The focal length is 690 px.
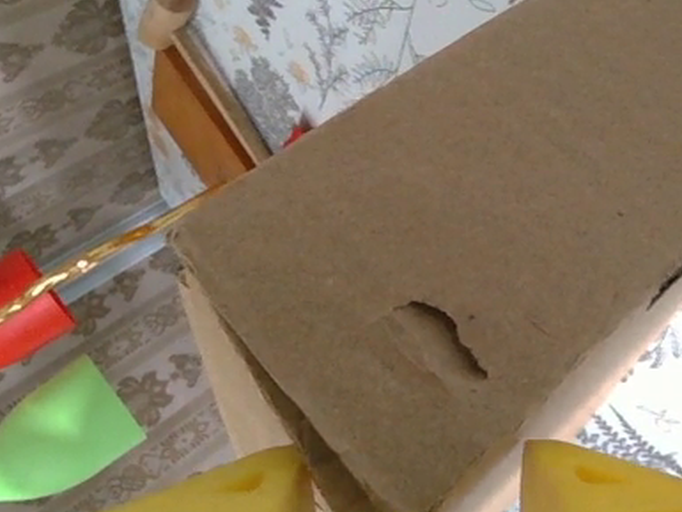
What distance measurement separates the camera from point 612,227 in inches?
3.81

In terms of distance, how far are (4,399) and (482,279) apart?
34.15 inches

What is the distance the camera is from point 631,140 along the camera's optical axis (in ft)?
0.343

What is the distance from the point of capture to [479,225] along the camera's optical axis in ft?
0.315

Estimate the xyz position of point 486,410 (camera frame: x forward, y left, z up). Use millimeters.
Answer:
(84, -18, -19)

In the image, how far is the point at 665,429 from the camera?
0.306 meters

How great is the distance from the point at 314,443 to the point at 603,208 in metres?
0.052

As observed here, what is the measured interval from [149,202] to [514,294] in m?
0.876

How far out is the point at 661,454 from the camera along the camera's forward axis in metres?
0.320

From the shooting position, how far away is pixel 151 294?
3.006 feet

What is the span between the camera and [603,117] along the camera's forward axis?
4.19 inches

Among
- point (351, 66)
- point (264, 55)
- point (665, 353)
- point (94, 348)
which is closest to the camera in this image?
point (665, 353)

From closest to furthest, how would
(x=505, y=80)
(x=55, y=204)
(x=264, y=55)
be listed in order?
1. (x=505, y=80)
2. (x=264, y=55)
3. (x=55, y=204)

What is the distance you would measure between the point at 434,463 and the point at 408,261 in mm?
26

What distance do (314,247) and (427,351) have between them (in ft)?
0.068

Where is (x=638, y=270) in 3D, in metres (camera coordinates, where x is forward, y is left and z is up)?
(0.094, -0.042, -0.002)

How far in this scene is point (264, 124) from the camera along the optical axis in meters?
0.484

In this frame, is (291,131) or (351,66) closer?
(351,66)

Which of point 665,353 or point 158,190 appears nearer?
point 665,353

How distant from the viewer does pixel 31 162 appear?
0.717m

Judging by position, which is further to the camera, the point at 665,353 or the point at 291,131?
the point at 291,131

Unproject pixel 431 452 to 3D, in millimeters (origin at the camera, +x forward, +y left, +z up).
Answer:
(82, -11, -23)

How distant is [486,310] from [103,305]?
0.874 m
